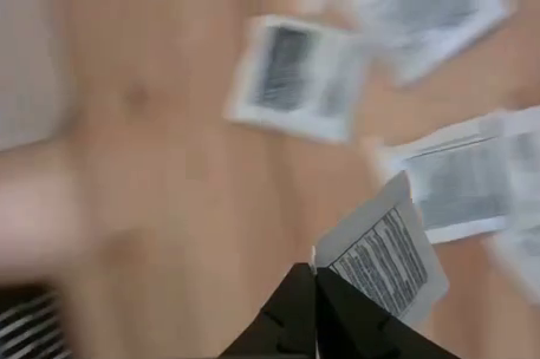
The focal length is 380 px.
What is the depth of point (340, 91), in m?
0.174
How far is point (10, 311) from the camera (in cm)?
18.1
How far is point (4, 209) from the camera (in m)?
0.220
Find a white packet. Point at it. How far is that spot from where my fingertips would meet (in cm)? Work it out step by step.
Where the fingertips would meet: at (318, 282), depth: about 11.0 cm
White packet: at (301, 69), depth: about 17.6 cm
Ahead = object depth - fingertip depth = 17.6 - 11.0 = 6.6 cm
Right of the fingertips: about -0.2 cm
Down from the fingertips: about -8.7 cm
Distance = sqrt(ahead^2 + right^2 + down^2) = sqrt(6.6^2 + (-0.2)^2 + (-8.7)^2) = 10.9 cm
